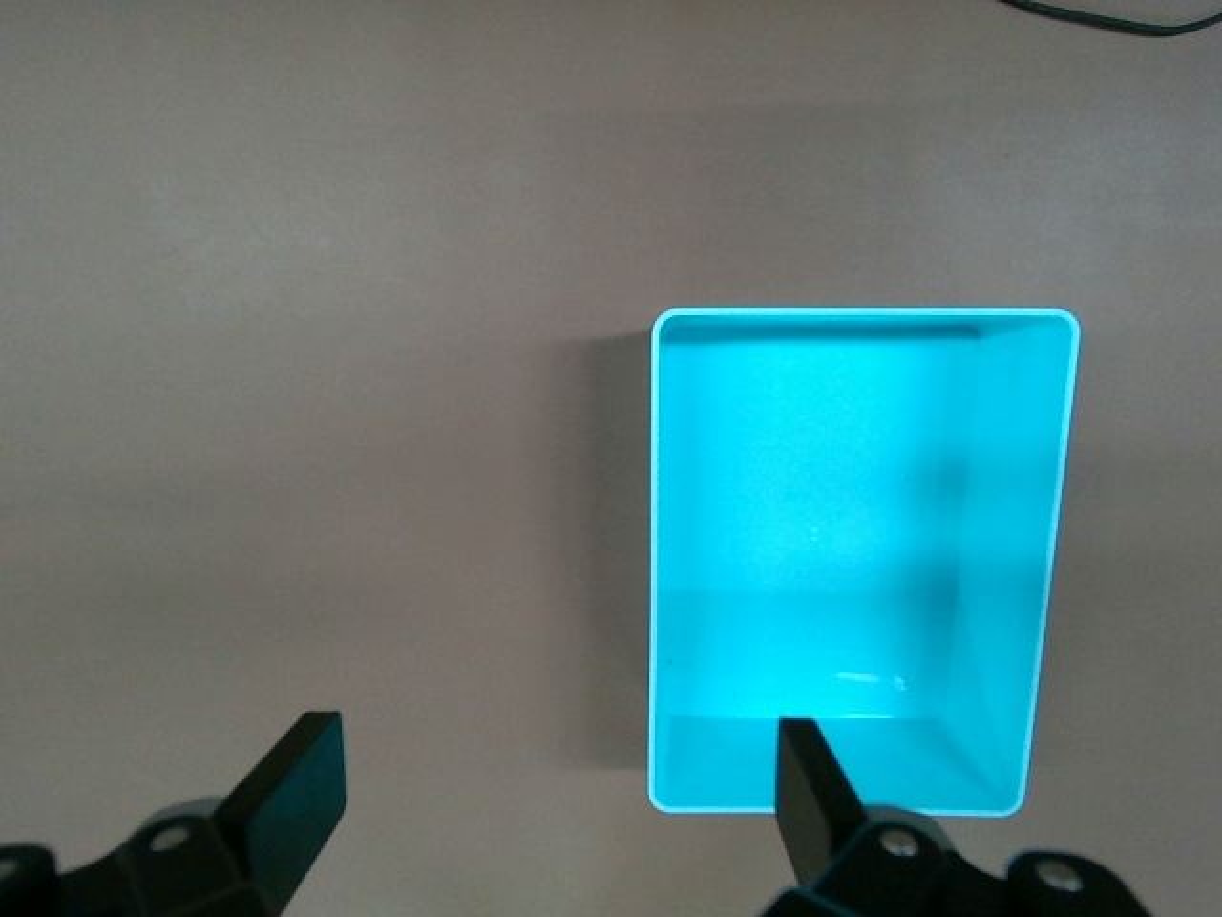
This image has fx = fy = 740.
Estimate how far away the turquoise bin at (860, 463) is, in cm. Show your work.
True span ~ 25.7 cm
Edge pixels: (652, 557), (1051, 563)
Span in pixels = sqrt((1051 - 652)**2 + (563 - 557)**2) = 399 px
Distance = focal length * true span / span in pixels = 740 * 25.7 / 399 = 47.7 cm
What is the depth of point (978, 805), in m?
0.468
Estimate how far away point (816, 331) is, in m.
0.510
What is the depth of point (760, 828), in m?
0.586
